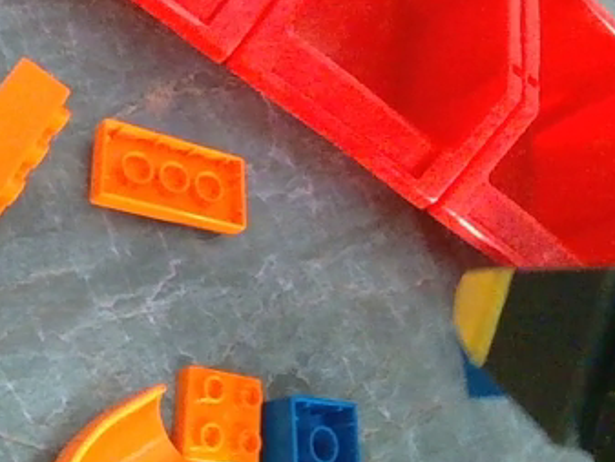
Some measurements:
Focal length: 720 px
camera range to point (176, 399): 25.9 cm
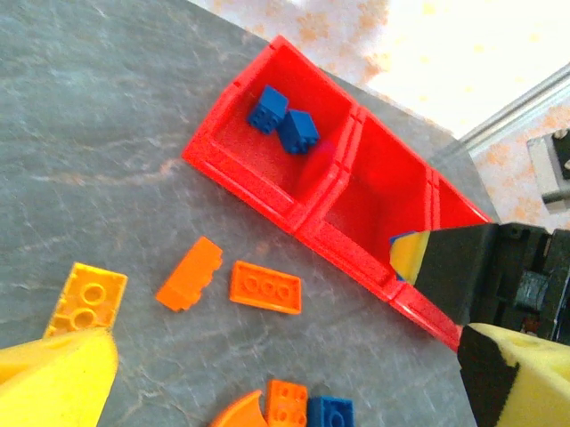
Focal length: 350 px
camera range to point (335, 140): 35.4 cm
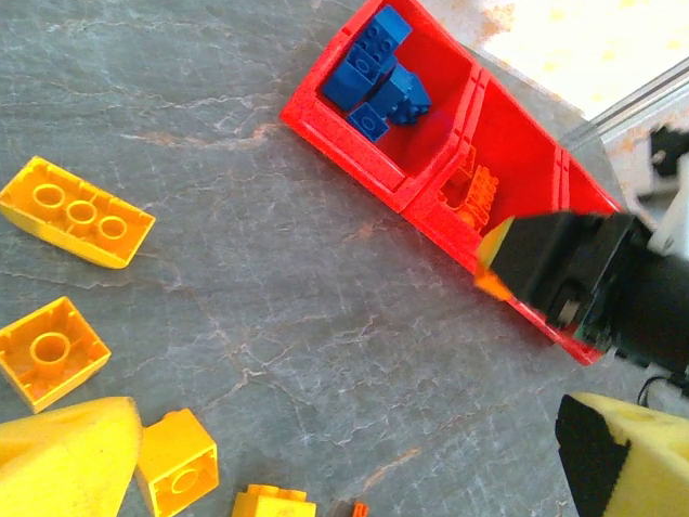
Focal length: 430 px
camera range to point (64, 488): 7.6 cm
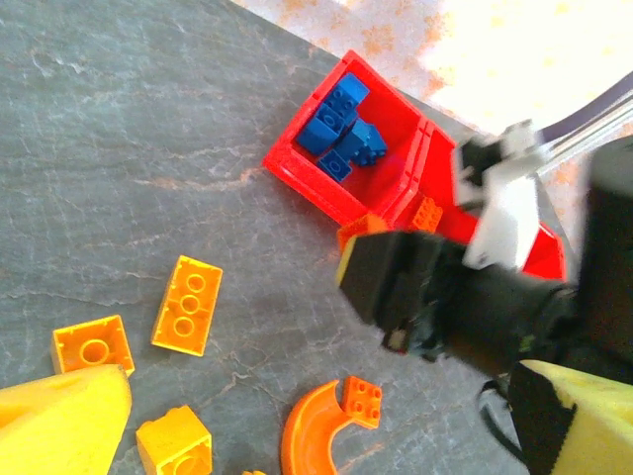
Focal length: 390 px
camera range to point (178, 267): 26.5 cm
